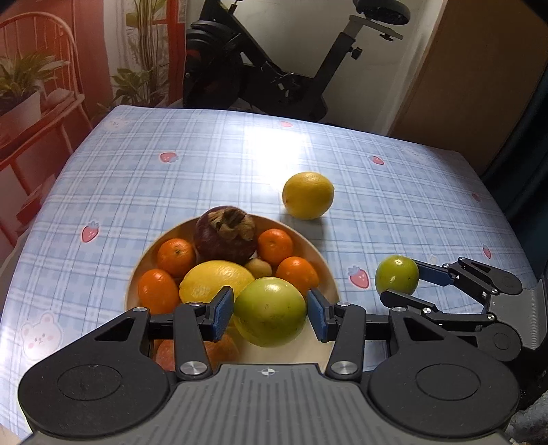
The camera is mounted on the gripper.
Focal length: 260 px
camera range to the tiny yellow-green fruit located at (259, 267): 23.5 cm
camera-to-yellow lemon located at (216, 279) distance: 18.9 cm
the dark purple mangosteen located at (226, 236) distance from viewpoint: 21.6 cm
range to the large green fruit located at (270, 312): 13.9 cm
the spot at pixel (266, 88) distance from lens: 98.3 cm
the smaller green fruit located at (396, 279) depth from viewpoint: 21.6 cm
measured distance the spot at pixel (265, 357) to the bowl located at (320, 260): 10.8 cm
